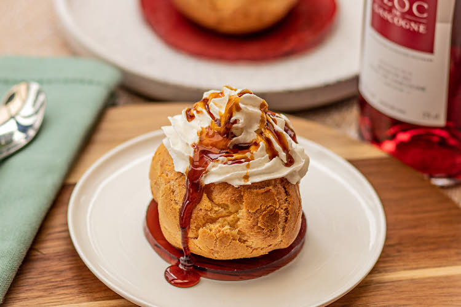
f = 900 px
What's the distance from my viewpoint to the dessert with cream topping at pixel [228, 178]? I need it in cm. Approximately 43.6 centimeters.
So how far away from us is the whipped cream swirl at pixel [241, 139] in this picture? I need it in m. Approximately 0.447 meters.
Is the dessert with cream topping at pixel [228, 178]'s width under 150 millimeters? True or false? True.
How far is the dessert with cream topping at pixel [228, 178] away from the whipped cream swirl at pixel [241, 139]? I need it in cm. Approximately 2.3 centimeters.
